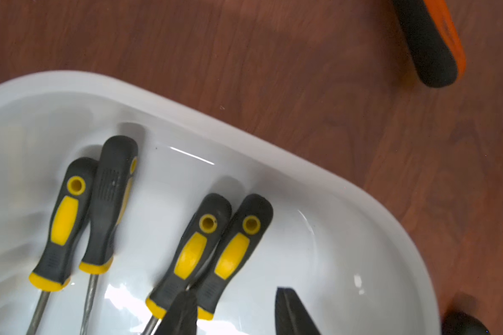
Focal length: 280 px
### Let me know the length of the black-and-yellow rubber handle near <50, 276>. (Unit: cm) Reply in plain English.
Looks like 6.1 cm.

